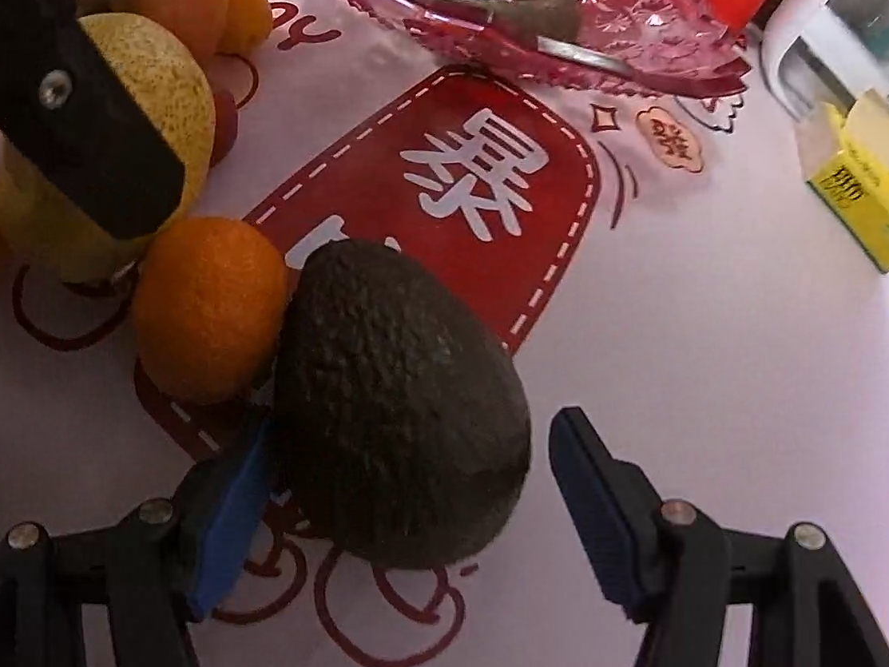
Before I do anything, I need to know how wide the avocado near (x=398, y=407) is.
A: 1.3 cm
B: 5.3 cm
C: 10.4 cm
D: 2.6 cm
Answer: B
